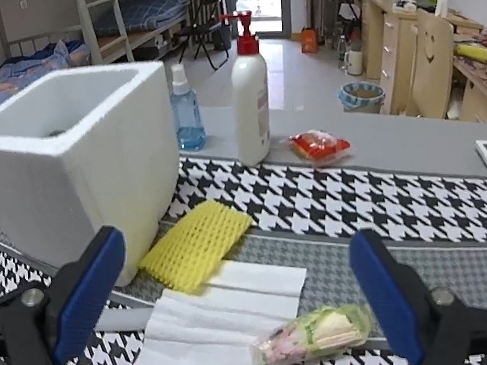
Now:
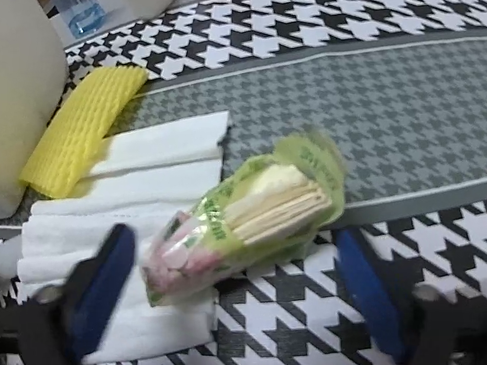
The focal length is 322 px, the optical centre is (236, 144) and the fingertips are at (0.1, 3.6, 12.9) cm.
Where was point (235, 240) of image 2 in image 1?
[316, 346]
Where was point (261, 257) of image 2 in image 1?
[318, 355]
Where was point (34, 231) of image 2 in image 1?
[166, 307]
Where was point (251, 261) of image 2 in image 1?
[312, 357]
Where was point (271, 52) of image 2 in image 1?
[336, 233]
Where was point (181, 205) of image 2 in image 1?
[274, 320]
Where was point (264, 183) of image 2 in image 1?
[330, 321]
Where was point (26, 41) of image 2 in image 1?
[162, 162]
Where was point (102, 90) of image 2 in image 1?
[220, 223]
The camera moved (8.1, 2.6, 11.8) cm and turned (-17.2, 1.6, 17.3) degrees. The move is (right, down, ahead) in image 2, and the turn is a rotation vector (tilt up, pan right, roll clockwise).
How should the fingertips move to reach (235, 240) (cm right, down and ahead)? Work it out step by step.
Same point in image 1: (316, 346)
Lens distortion: too large to triangulate
Depth ≈ 10.3 cm
Right of the camera = (x - centre x) * depth / focal length = (235 - 236) * 10.3 / 322 = 0.0 cm
Down from the camera = (y - centre y) * depth / focal length = (240 - 144) * 10.3 / 322 = 3.1 cm
Offset = (right, down, depth) - fingertips = (0.0, 3.1, 10.3) - (0.1, 3.6, 12.9) = (-0.1, -0.5, -2.6) cm
If I closed now, would that point be between the fingertips? maybe
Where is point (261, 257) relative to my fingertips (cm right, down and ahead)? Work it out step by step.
Same point in image 1: (318, 355)
Lens distortion: too large to triangulate
Depth ≈ 11.2 cm
Right of the camera ≈ 0.9 cm
Down from the camera ≈ 4.1 cm
Offset = (right, down, depth) - fingertips = (0.9, 4.1, 11.2) - (0.1, 3.6, 12.9) = (0.8, 0.5, -1.7) cm
If I closed now, would that point be between the fingertips? yes
